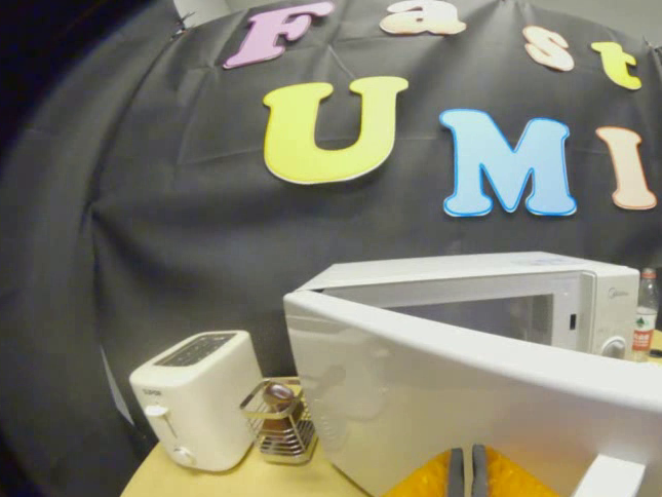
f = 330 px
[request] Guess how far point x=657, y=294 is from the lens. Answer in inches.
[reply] Approximately 16.6 in
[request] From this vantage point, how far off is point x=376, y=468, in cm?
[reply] Approximately 22.5 cm
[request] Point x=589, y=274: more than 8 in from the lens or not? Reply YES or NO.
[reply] YES
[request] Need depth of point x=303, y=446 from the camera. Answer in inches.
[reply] Approximately 15.3 in
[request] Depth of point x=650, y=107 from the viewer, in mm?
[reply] Approximately 667 mm
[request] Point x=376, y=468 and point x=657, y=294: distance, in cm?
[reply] Approximately 68.1 cm
